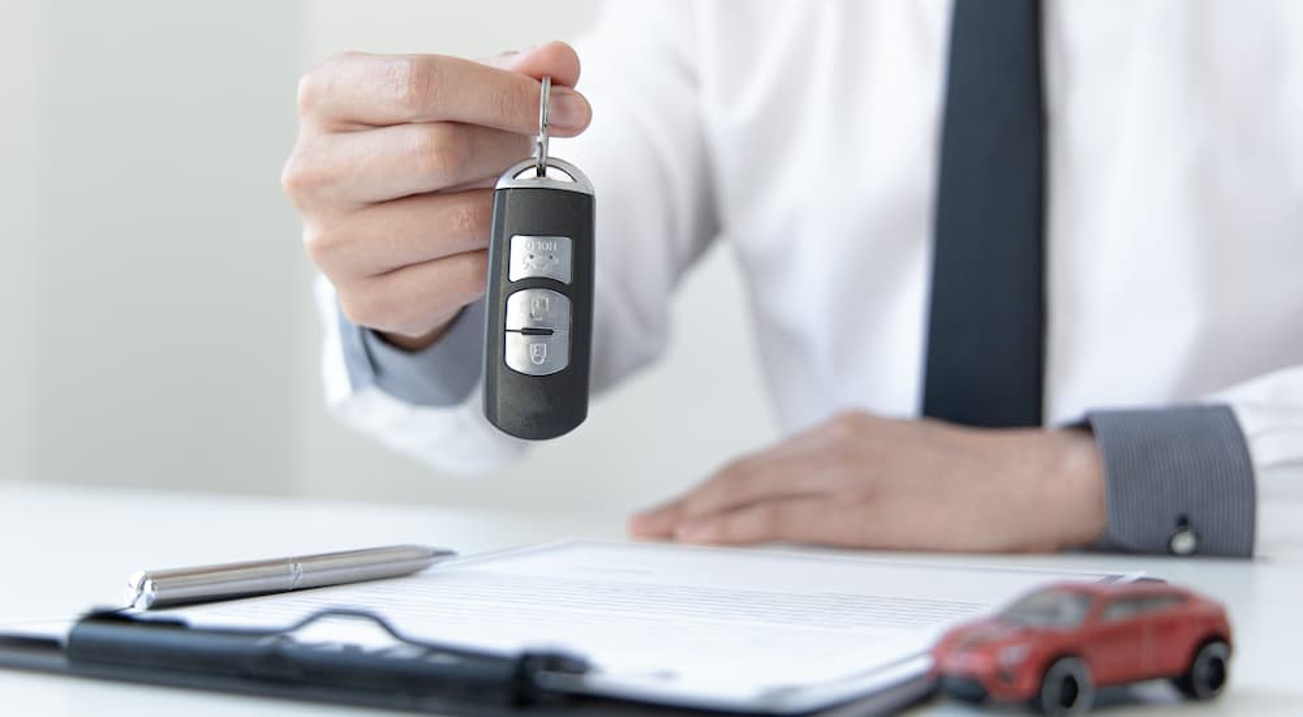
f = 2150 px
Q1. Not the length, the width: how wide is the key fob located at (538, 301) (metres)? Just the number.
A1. 0.031

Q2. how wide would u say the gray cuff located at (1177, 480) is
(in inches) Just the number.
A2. 2.7

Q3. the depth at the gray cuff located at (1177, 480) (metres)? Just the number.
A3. 0.830

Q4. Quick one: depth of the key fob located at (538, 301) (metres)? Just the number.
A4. 0.628

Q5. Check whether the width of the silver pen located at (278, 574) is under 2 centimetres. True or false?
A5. true

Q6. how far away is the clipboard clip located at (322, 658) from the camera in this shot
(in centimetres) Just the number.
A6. 49.8

